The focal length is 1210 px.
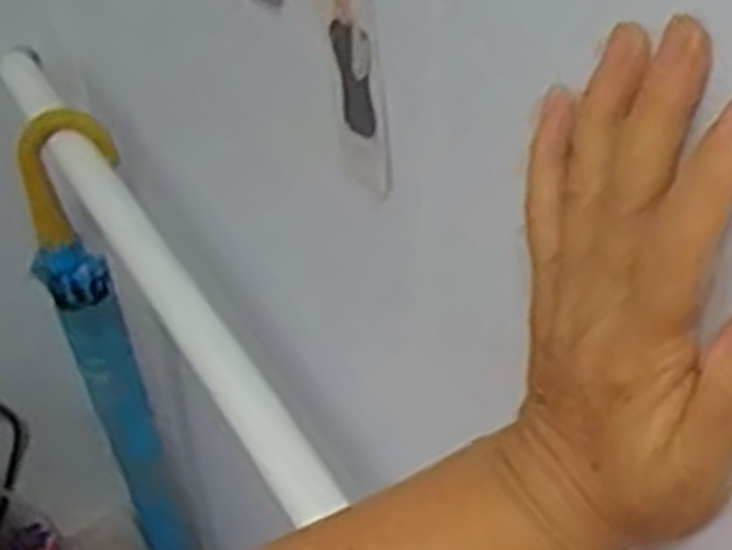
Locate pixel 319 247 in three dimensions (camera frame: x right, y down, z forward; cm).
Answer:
(-4.1, -2.4, 105.1)

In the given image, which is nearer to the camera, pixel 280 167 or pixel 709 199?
pixel 709 199

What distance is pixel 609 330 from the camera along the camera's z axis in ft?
1.20

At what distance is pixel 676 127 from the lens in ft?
1.11

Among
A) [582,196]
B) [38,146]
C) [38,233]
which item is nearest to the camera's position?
[582,196]

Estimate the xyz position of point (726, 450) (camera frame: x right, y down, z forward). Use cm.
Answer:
(10.3, 5.0, 35.1)

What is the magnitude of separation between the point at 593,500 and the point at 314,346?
0.76 meters

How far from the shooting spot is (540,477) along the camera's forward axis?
0.39 meters

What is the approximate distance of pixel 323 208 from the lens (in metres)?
1.02

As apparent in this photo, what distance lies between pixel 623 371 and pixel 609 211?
4.7 centimetres

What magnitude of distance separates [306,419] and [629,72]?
2.797ft

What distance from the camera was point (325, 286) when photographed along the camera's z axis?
42.67 inches

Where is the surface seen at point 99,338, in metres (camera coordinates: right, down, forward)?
(-0.219, 0.052, 0.981)

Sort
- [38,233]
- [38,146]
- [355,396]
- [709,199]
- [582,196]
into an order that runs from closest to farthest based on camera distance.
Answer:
[709,199] → [582,196] → [38,146] → [38,233] → [355,396]

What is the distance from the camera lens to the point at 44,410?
1229 mm

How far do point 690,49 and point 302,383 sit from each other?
0.84 metres

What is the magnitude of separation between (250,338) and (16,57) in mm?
325

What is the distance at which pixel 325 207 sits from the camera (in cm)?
101.9

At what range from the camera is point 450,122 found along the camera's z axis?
1006 millimetres

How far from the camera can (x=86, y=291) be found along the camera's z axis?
0.99 m

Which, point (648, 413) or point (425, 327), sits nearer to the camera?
point (648, 413)

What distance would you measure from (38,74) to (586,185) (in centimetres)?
82.3
